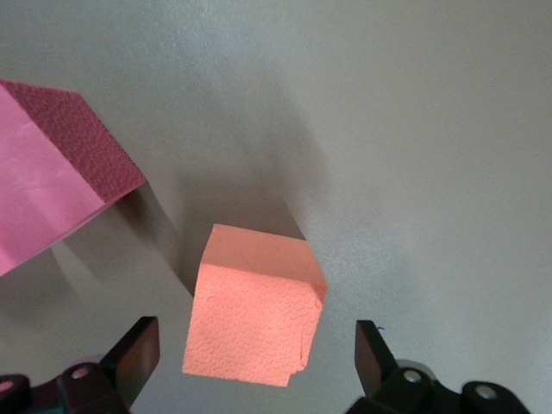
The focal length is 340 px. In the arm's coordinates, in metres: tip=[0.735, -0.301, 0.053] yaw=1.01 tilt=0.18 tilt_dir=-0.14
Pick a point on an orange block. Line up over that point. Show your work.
Orange block: at (255, 314)
Spot straight below the gripper: (257, 337)
Gap right in the picture ≈ -0.001 m
Gap up in the picture ≈ 0.016 m
Picture right, in the arm's axes = (cos(yaw), sin(yaw)) = (cos(1.01), sin(1.01)) = (0.532, 0.847)
Picture up, in the arm's axes = (-sin(yaw), cos(yaw)) = (-0.847, 0.532)
Move = gap right * picture right + gap up * picture up = -0.001 * (0.532, 0.847) + 0.016 * (-0.847, 0.532) = (-0.014, 0.008) m
Target = tip + move = (0.735, -0.301) + (-0.014, 0.008) = (0.721, -0.293) m
Length of the move = sqrt((-0.014)^2 + 0.008^2) = 0.016 m
Lined up before the move (within 0.02 m)? 0.016 < 0.02, so yes
